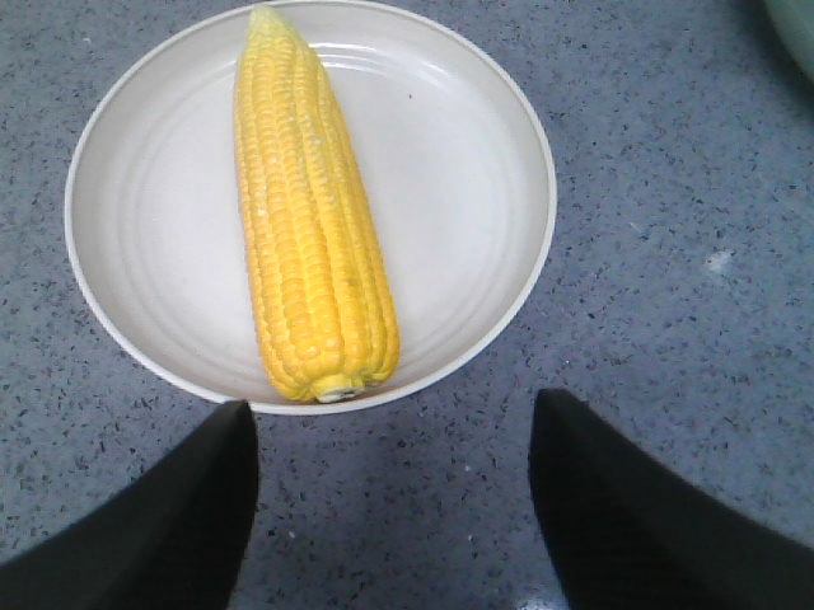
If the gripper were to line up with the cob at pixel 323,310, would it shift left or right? Left!
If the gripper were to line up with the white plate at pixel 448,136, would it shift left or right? Right!
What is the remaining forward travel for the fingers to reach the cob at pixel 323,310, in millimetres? Around 83 millimetres forward.
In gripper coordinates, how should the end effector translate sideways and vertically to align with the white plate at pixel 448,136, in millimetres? Move the gripper 28 millimetres right and 26 millimetres up.
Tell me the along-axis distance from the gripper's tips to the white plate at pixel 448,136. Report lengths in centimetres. That'd be 19.0 centimetres.
